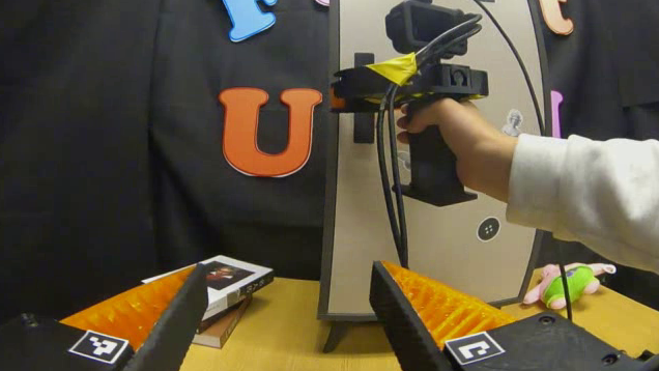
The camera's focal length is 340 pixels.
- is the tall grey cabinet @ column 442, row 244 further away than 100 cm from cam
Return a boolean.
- False
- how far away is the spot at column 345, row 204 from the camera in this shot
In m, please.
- 0.491 m
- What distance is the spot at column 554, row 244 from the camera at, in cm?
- 93.1 cm
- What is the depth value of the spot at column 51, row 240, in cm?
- 62.6 cm
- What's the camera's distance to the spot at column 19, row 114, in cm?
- 50.3 cm
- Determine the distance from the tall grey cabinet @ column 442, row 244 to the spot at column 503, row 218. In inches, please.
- 4.4 in
